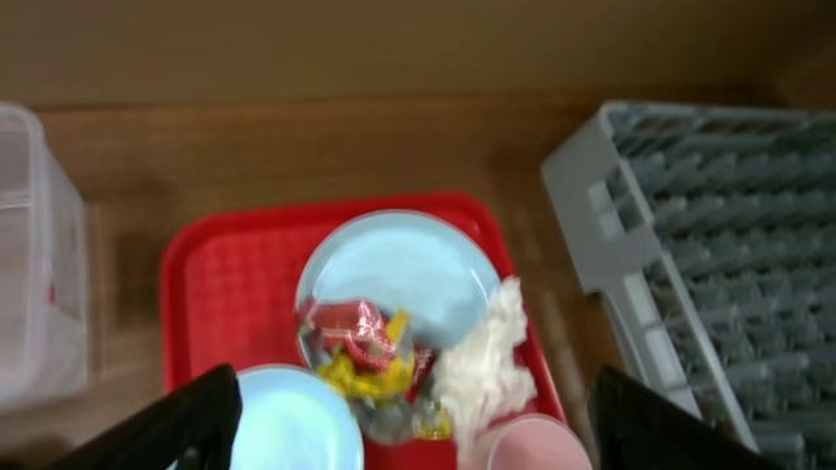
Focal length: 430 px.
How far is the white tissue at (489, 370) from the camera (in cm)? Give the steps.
True size ≈ 6.9 cm
Opposite edges: (458, 343), (526, 401)
Size in pixels = √((526 - 458)² + (401 - 343)²) = 89 px
Distance from the camera = focal length · true size / size in pixels = 430 · 6.9 / 89 = 33.3 cm
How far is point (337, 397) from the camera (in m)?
0.285
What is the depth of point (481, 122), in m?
0.507
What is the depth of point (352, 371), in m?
0.298
